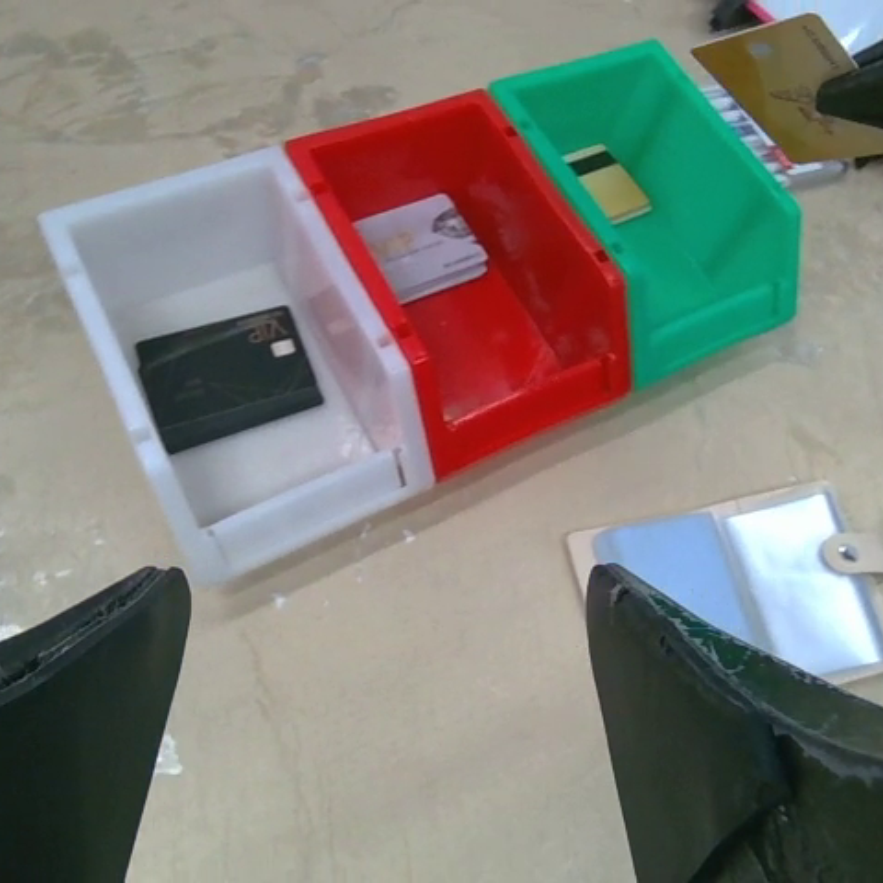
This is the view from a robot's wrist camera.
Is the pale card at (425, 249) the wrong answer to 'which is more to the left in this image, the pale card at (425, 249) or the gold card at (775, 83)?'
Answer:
no
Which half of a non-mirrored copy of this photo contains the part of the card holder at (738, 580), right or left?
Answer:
right
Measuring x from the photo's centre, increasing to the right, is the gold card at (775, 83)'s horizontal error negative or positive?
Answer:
positive
